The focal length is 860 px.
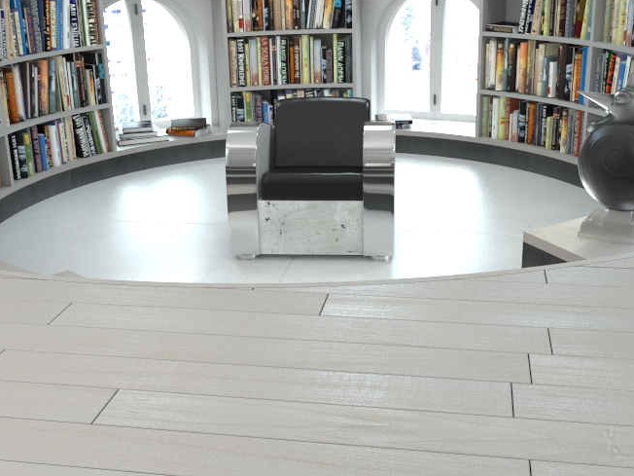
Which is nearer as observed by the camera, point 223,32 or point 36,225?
point 36,225

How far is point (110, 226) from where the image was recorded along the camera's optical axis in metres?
4.91

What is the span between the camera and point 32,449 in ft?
4.93

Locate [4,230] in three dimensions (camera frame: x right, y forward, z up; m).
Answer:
(-1.78, 4.89, 0.04)

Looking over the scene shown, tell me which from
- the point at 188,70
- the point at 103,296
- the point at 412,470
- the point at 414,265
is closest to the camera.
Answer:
the point at 412,470

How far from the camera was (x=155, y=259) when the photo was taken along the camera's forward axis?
14.4 ft

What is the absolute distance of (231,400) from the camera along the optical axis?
165 cm

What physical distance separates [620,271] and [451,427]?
0.91m

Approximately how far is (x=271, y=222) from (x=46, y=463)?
9.30ft

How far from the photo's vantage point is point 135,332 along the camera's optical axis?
6.37 ft

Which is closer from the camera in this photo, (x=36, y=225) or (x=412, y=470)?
(x=412, y=470)

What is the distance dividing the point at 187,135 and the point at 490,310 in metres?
4.57

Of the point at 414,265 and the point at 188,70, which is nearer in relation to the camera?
the point at 414,265

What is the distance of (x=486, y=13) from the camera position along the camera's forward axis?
5810mm

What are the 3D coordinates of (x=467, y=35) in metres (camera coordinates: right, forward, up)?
(5.04, 28.86, 6.79)

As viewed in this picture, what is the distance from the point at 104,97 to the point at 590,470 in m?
4.94

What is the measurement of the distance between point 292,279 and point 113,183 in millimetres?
2190

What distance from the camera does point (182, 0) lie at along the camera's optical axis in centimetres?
629

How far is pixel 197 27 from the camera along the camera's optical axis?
645cm

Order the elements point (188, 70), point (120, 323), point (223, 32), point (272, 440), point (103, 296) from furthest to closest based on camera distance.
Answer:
1. point (188, 70)
2. point (223, 32)
3. point (103, 296)
4. point (120, 323)
5. point (272, 440)

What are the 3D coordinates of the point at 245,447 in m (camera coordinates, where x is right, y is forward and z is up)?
(-0.12, 1.50, -0.36)

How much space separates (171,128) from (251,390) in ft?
15.7

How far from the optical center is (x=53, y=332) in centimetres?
195
